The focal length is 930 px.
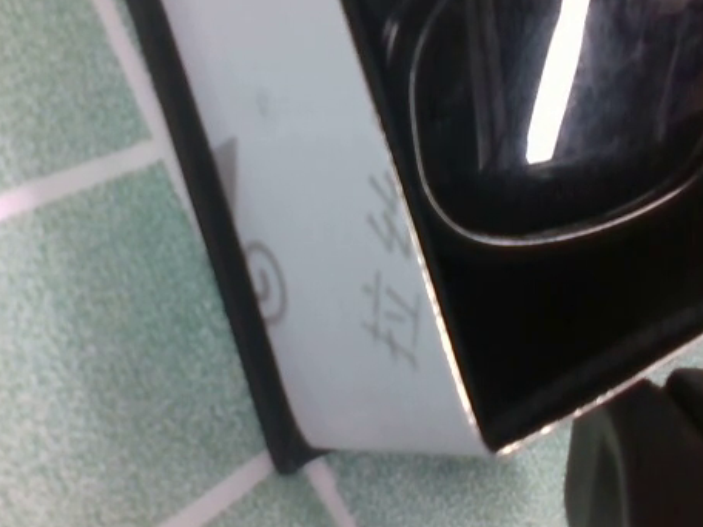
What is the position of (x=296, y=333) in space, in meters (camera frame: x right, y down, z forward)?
(-0.006, 0.008, 0.110)

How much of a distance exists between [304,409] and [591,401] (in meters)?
0.037

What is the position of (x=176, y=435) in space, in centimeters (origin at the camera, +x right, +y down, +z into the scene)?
(-2.0, 2.0, 10.8)

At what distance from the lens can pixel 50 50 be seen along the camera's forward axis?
107mm

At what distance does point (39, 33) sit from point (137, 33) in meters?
0.012

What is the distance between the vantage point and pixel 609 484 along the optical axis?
0.100m

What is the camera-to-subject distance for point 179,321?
0.361 feet

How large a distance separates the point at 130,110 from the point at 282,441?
0.044m

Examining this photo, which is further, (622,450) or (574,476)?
(574,476)

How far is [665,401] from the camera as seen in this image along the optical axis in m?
0.104

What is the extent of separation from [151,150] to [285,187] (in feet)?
0.066

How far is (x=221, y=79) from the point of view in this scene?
10.5 cm

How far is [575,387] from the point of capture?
0.295 ft

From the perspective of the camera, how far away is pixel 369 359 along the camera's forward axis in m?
0.100

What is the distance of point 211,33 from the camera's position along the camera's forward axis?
0.103 metres

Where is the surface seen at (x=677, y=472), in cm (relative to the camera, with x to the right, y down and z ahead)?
(3.0, 1.9, 8.8)

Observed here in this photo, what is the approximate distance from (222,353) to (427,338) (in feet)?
0.104

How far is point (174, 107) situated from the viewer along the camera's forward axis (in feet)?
0.367

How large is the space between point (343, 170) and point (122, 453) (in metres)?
0.041
